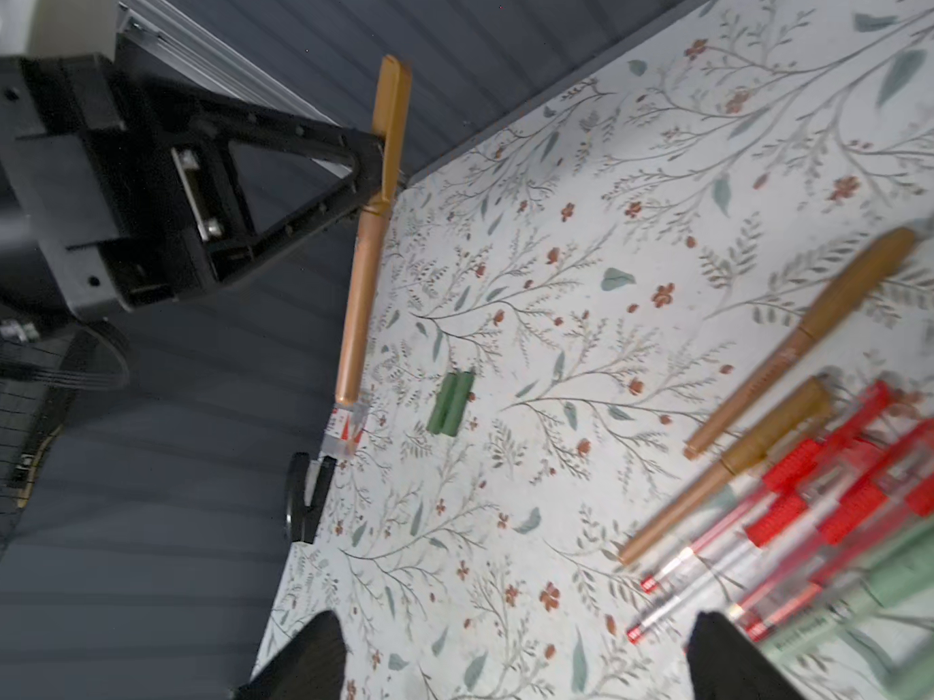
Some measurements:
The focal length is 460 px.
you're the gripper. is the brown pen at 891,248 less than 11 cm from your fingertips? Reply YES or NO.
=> NO
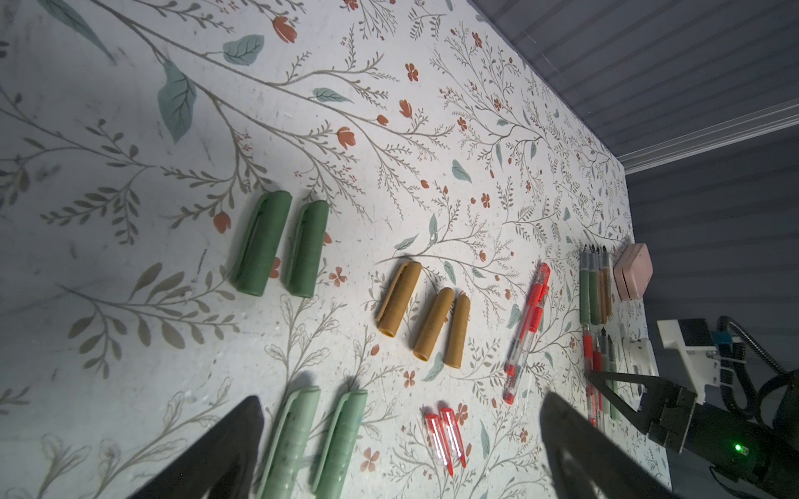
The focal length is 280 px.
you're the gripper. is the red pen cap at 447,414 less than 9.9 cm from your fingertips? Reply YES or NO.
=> NO
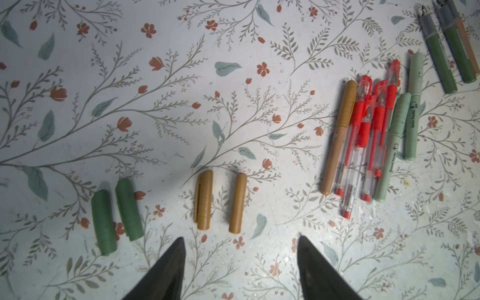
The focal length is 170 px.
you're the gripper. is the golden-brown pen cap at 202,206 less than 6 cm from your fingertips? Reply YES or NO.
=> NO
